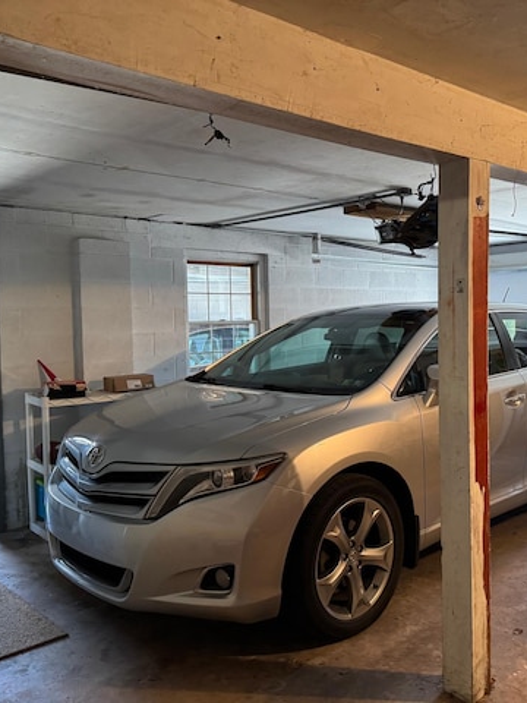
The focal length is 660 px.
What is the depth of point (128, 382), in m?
5.141
